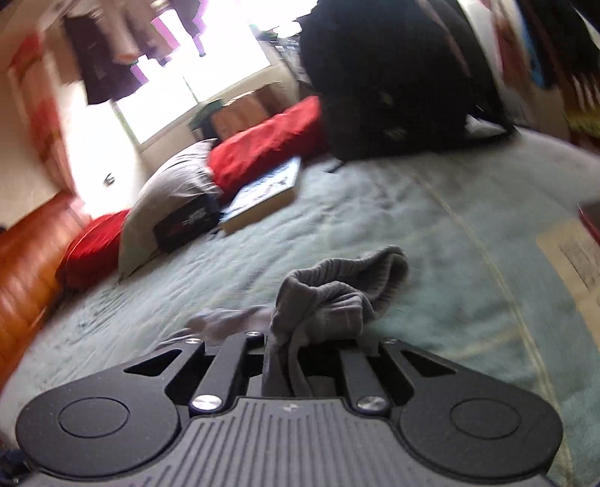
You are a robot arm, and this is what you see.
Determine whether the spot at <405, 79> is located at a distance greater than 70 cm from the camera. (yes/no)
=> no
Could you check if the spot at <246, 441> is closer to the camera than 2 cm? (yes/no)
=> no
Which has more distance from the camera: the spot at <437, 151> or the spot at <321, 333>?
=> the spot at <437, 151>
